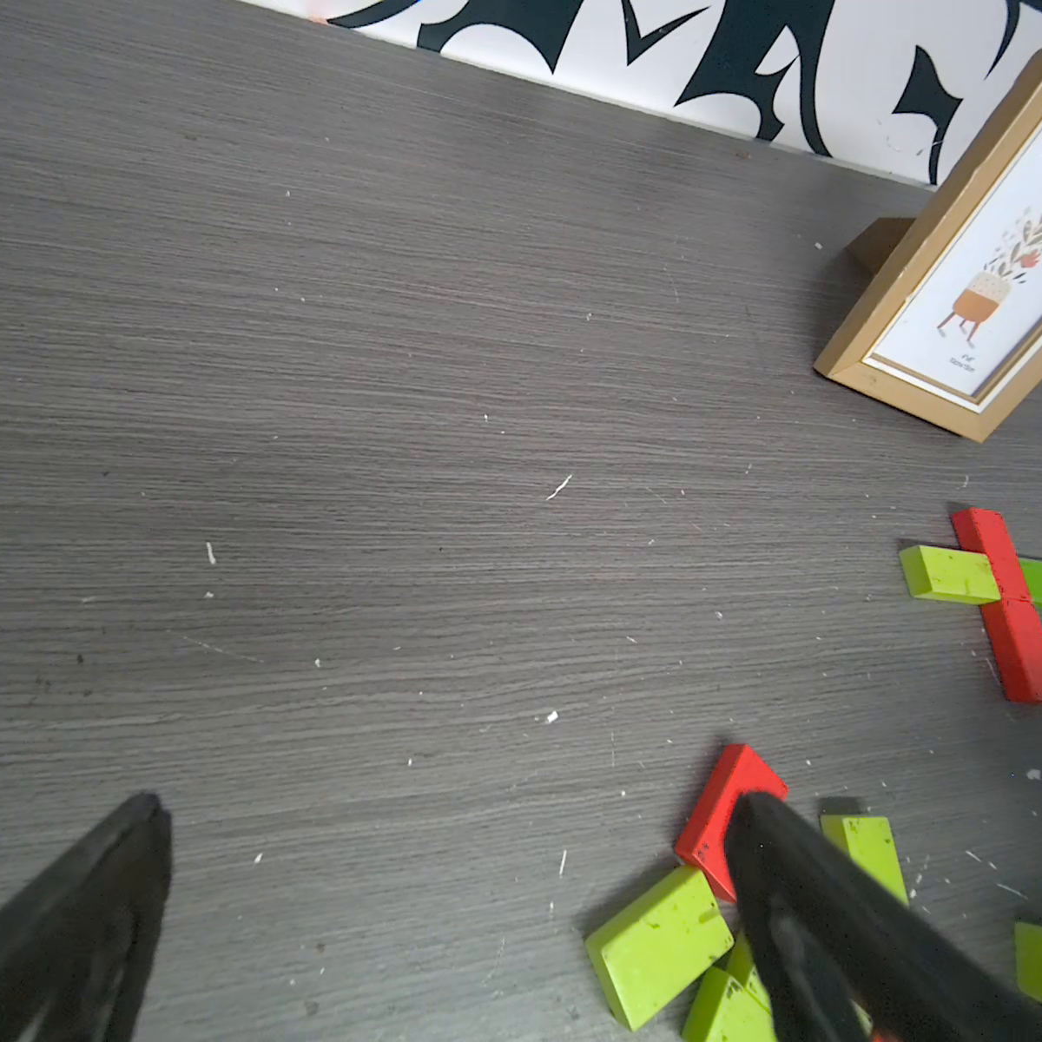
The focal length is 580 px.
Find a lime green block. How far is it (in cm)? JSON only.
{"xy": [652, 949], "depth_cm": 24.2}
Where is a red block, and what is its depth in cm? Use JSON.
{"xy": [1028, 670], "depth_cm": 36.1}
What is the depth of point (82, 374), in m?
0.282
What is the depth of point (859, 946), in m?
0.068
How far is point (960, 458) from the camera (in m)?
0.443
